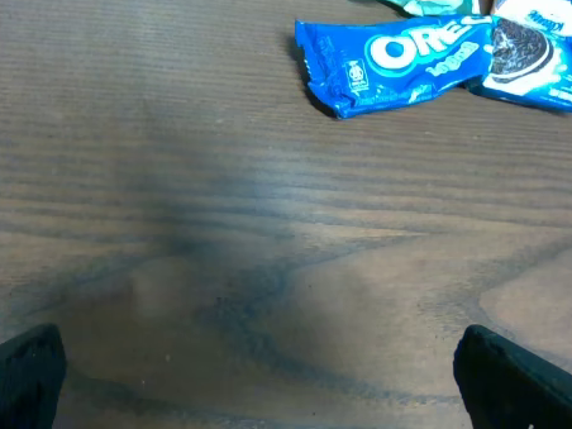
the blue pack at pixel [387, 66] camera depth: 21.7 centimetres.
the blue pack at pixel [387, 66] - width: 4.9 centimetres.
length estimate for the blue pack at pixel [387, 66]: 10.4 centimetres.
